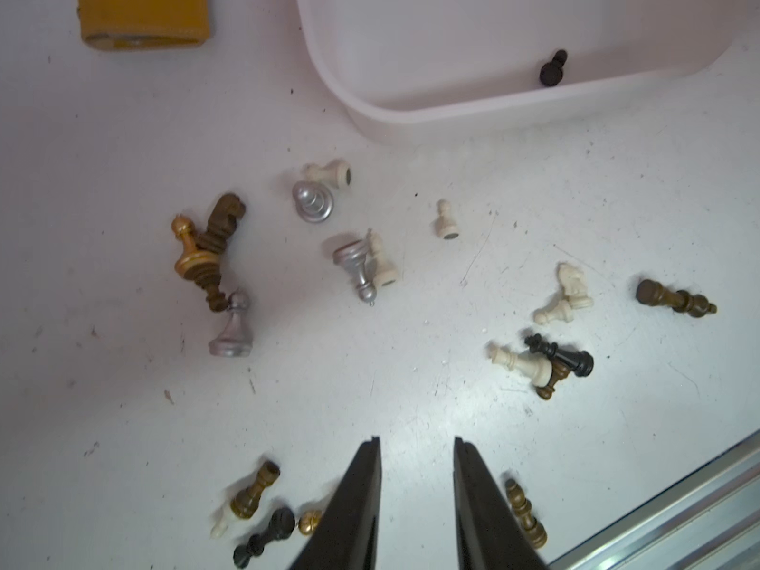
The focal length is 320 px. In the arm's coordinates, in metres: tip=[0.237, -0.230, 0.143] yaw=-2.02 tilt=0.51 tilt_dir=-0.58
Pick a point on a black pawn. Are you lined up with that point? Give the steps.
Black pawn: at (550, 74)
Spot straight below the gripper: (401, 362)
Gap right in the image ~ 0.107 m
Gap up in the image ~ 0.193 m
Image right, in the arm's axes = (cos(yaw), sin(yaw)) = (cos(-2.02), sin(-2.02)) = (-0.434, -0.901)
Image up, in the arm's axes = (-sin(yaw), cos(yaw)) = (0.901, -0.434)
Move = gap right * image right + gap up * image up = 0.107 * (-0.434, -0.901) + 0.193 * (0.901, -0.434) = (0.127, -0.180) m
New position = tip + move = (0.237, -0.230) + (0.127, -0.180) = (0.364, -0.410) m
Length of the move = sqrt(0.127**2 + (-0.180)**2) = 0.220 m
Lined up (within 0.02 m)? 0.220 >= 0.02, so no
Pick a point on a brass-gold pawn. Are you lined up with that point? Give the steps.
Brass-gold pawn: at (522, 503)
Spot straight below the gripper: (401, 362)
Gap right in the image ~ 0.086 m
Gap up in the image ~ -0.093 m
Image right, in the arm's axes = (cos(yaw), sin(yaw)) = (cos(-2.02), sin(-2.02)) = (-0.434, -0.901)
Image up, in the arm's axes = (-sin(yaw), cos(yaw)) = (0.901, -0.434)
Move = gap right * image right + gap up * image up = 0.086 * (-0.434, -0.901) + (-0.093) * (0.901, -0.434) = (-0.121, -0.037) m
New position = tip + move = (0.237, -0.230) + (-0.121, -0.037) = (0.116, -0.267) m
Length of the move = sqrt((-0.121)**2 + (-0.037)**2) = 0.127 m
Lined up (within 0.02 m)? 0.127 >= 0.02, so no
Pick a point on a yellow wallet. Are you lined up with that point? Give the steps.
Yellow wallet: at (119, 24)
Spot straight below the gripper: (401, 362)
Gap right in the image ~ -0.177 m
Gap up in the image ~ 0.204 m
Image right, in the arm's axes = (cos(yaw), sin(yaw)) = (cos(-2.02), sin(-2.02)) = (-0.434, -0.901)
Image up, in the arm's axes = (-sin(yaw), cos(yaw)) = (0.901, -0.434)
Move = gap right * image right + gap up * image up = -0.177 * (-0.434, -0.901) + 0.204 * (0.901, -0.434) = (0.261, 0.071) m
New position = tip + move = (0.237, -0.230) + (0.261, 0.071) = (0.498, -0.159) m
Length of the move = sqrt(0.261**2 + 0.071**2) = 0.270 m
Lined up (within 0.02 m)? 0.270 >= 0.02, so no
